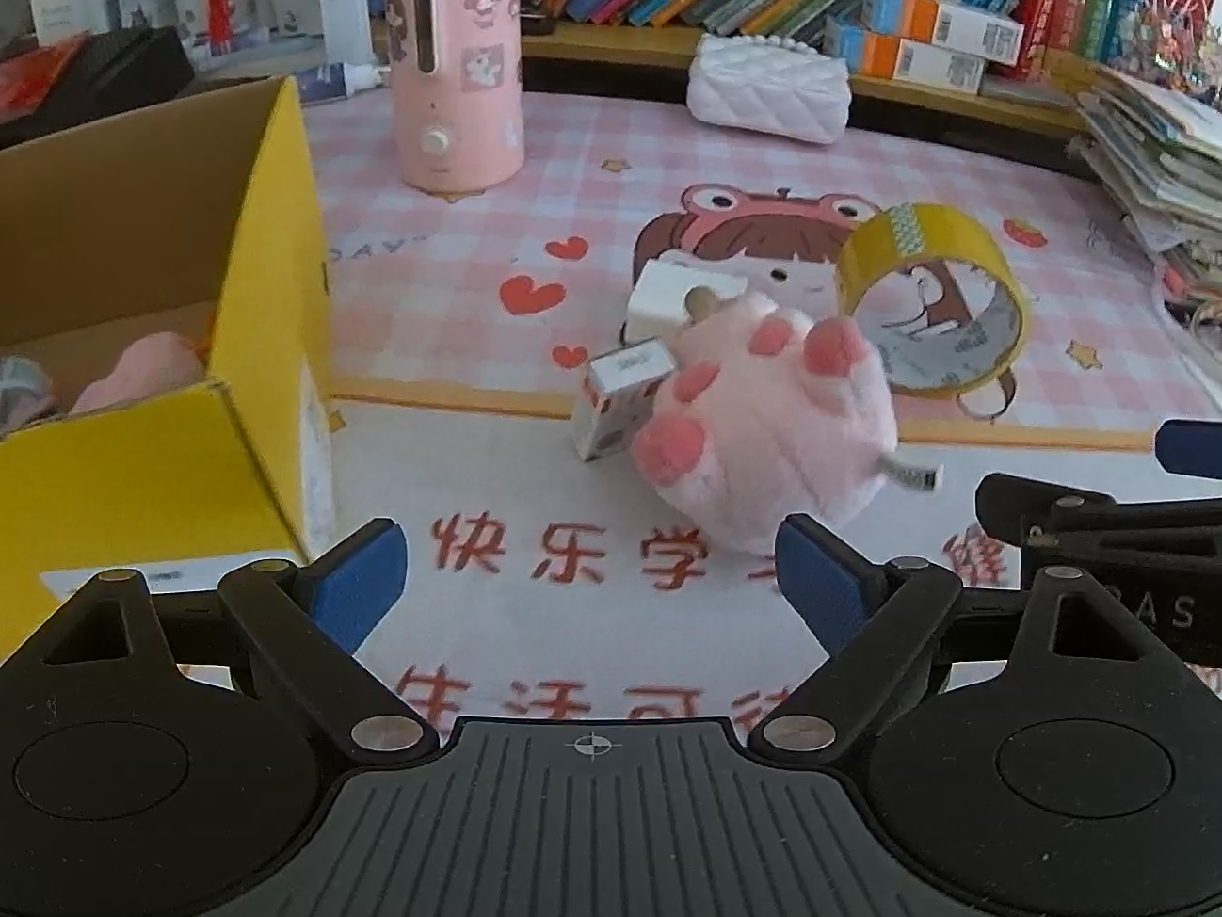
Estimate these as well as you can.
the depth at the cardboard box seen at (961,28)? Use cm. around 51 centimeters
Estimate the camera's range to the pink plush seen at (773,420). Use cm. around 21 centimeters
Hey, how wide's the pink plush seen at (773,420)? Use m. around 0.08 meters
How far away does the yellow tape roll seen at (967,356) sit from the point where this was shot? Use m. around 0.31 meters
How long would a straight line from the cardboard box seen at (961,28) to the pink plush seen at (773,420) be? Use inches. around 20 inches
